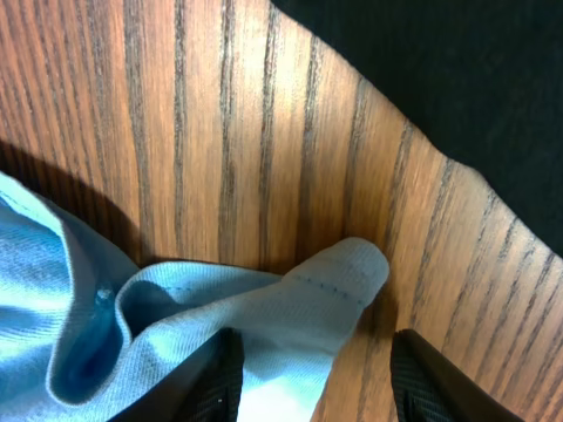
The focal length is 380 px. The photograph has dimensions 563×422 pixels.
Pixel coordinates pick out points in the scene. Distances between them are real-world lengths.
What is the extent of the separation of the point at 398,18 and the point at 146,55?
2.07 inches

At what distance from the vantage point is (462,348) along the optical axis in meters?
0.098

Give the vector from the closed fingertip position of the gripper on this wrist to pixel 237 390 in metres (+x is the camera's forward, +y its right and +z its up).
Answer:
(0.001, -0.019, -0.010)

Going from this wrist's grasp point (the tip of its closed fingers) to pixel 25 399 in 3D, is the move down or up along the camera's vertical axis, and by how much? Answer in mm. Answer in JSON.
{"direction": "down", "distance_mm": 18}

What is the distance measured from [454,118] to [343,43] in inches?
1.03

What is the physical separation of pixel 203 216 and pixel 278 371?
0.044m

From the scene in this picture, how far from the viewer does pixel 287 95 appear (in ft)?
0.263

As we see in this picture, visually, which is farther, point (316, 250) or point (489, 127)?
point (316, 250)

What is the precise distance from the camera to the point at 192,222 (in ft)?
0.326

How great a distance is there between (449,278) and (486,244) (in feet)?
0.040

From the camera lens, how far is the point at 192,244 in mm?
102

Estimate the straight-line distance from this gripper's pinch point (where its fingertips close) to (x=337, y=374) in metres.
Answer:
0.024

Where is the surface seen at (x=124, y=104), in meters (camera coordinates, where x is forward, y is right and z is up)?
(0.090, -0.035, 0.024)

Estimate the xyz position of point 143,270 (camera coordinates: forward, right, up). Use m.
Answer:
(0.102, -0.035, -0.015)

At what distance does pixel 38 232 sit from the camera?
3.91 inches

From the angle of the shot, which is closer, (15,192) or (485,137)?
(485,137)

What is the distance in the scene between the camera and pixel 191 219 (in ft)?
0.325

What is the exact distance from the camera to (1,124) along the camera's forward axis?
9.9 cm

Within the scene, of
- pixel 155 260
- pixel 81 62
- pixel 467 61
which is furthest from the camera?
pixel 155 260

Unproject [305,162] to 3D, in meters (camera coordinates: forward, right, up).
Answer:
(0.086, 0.006, 0.011)

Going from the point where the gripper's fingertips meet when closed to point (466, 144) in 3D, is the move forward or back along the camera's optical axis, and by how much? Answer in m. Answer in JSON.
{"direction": "back", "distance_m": 0.021}

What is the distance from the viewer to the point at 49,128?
0.097 meters

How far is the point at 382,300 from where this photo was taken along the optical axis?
97mm

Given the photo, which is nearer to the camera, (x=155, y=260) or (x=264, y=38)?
(x=264, y=38)

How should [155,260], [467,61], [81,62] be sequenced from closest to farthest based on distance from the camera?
[467,61] → [81,62] → [155,260]

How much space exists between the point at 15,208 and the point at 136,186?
0.030 metres

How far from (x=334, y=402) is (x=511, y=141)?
0.091 m
